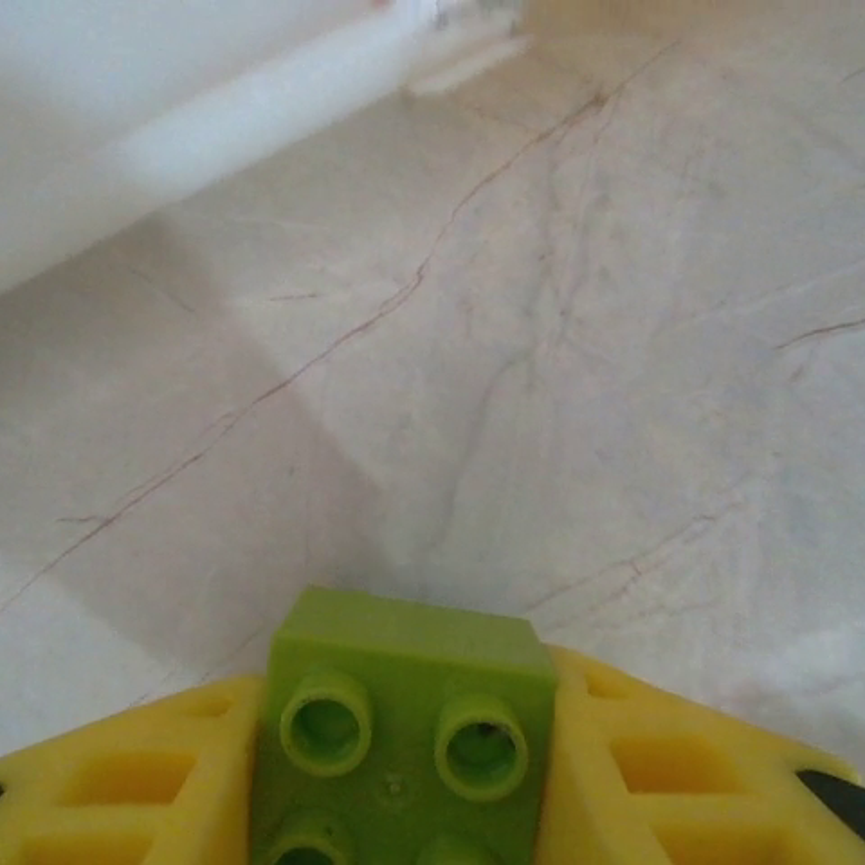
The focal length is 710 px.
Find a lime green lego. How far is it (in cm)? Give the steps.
Position in the image: (402, 746)
Endpoints: (261, 723), (548, 755)
Size in the image = √((548 − 261)² + (755 − 723)²) = 289 px
Real size ≈ 3.0 cm
Distance from the camera = focal length × real size / size in the image = 710 × 3.0 / 289 = 7.4 cm
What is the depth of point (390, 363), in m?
0.10
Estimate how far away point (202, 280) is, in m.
0.11
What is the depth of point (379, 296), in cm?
10.5
